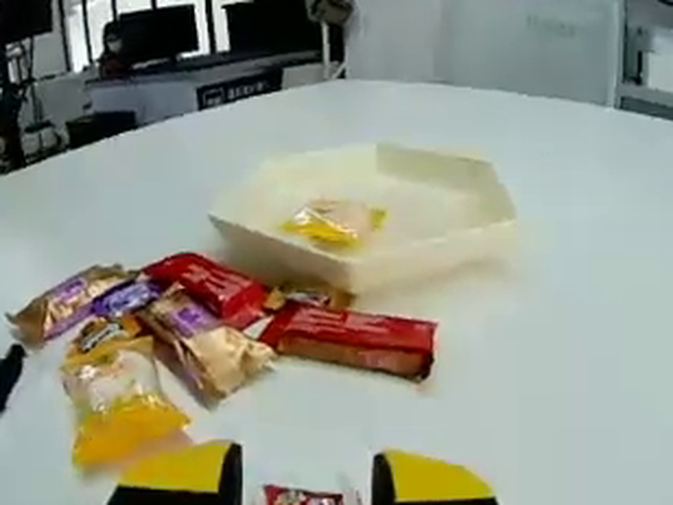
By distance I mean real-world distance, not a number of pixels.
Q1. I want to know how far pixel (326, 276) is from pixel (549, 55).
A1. 92.2 centimetres

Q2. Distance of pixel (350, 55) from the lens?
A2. 256.9 centimetres

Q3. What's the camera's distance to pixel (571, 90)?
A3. 87.5 centimetres

